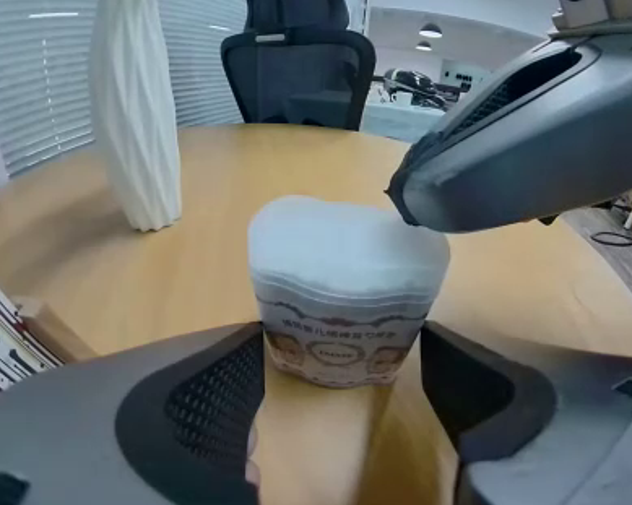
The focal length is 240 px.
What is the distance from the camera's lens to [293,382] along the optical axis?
125 millimetres

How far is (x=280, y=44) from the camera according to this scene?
499mm

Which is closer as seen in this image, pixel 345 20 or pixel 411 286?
pixel 411 286

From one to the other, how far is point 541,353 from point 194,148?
569 millimetres

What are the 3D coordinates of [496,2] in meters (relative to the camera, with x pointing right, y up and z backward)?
(2.611, 3.618, -1.834)

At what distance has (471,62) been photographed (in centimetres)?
289.5

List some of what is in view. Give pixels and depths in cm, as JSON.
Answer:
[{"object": "table", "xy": [530, 275], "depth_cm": 17.5}, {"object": "container", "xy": [338, 336], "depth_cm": 9.3}]

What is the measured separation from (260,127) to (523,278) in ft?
2.203

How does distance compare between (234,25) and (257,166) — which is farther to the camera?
(234,25)

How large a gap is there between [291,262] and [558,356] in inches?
6.31

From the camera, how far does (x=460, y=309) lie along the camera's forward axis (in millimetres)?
156

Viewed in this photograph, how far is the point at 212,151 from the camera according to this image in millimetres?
424

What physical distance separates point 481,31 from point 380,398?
503.6cm

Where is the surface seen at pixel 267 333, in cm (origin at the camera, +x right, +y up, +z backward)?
(-2.4, -4.1, -12.4)

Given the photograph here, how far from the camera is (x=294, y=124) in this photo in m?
0.674

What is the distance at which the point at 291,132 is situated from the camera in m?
0.580

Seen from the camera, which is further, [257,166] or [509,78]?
[257,166]

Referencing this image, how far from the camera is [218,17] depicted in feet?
2.163
